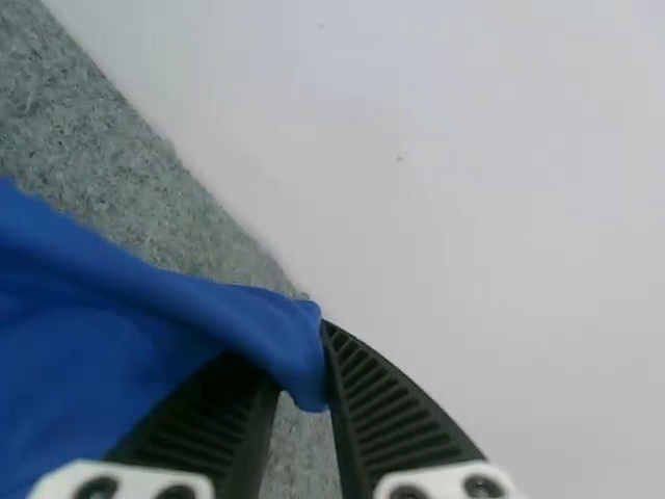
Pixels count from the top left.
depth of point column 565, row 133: 260 millimeters
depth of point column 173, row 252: 283 millimeters
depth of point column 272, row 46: 271 millimeters
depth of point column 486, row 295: 334 millimeters
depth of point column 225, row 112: 301 millimeters
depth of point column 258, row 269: 330 millimeters
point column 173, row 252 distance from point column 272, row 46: 134 millimeters
